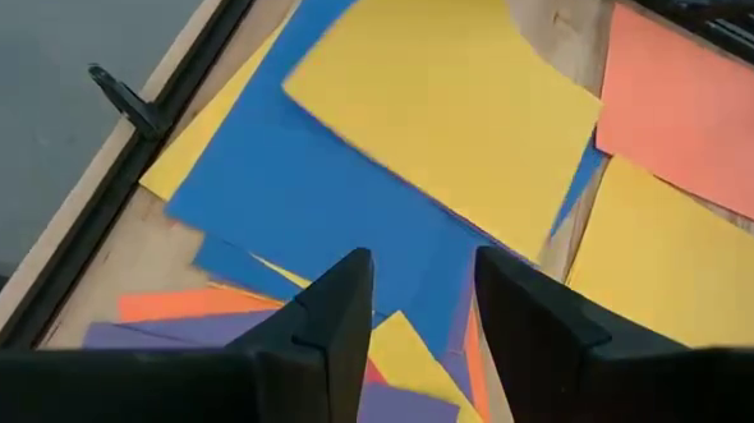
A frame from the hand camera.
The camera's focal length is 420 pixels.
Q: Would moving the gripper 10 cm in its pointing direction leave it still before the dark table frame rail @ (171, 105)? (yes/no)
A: yes
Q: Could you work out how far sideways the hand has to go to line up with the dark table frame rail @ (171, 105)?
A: 20.5 cm to the left, roughly.
